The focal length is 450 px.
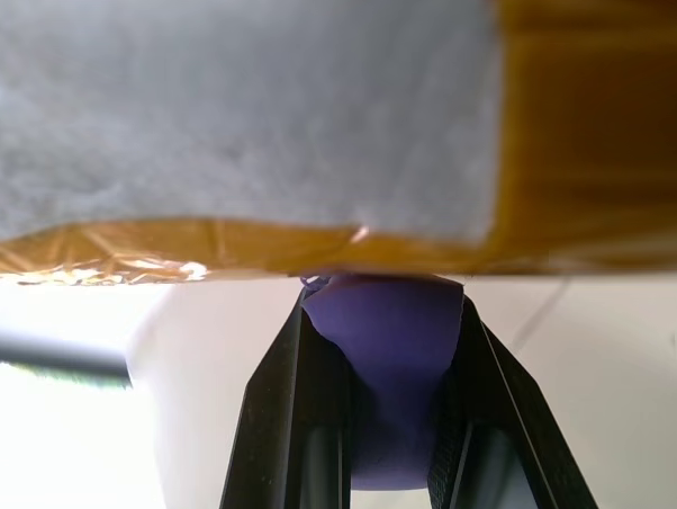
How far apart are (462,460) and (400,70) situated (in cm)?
5.3

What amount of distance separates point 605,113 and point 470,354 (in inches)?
1.48

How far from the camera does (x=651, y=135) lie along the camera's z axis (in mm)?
55

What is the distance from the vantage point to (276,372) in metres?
0.064

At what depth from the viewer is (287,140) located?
5.8 centimetres

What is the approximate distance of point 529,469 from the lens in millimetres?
57

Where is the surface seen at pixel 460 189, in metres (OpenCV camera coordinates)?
(0.017, -0.009, 0.061)

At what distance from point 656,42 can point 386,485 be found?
0.072 metres

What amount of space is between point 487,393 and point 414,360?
1.1cm

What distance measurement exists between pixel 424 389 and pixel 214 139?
0.152ft

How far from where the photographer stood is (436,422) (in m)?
0.068

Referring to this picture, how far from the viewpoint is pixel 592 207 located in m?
0.061

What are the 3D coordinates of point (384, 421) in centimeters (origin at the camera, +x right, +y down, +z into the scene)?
(0.7, 2.5, 6.8)

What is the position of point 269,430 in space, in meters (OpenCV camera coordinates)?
(-0.009, 0.023, 0.058)

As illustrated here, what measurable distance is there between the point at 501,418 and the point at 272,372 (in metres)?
0.032

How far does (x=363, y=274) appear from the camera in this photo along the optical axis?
66mm

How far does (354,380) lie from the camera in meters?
0.065

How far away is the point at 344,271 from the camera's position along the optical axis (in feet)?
0.213
